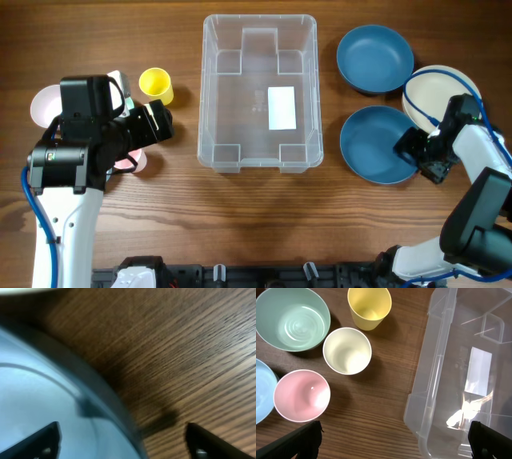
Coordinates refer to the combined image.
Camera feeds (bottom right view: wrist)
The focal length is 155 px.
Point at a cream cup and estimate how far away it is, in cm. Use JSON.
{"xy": [347, 349], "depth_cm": 32.6}
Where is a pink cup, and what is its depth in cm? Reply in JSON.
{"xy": [302, 395], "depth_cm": 29.5}
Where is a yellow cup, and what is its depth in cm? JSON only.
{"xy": [368, 307], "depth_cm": 34.1}
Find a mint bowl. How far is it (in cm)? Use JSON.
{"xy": [291, 319], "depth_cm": 30.5}
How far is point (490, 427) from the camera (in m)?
0.413
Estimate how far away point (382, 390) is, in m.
0.344
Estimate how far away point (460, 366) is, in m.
0.398
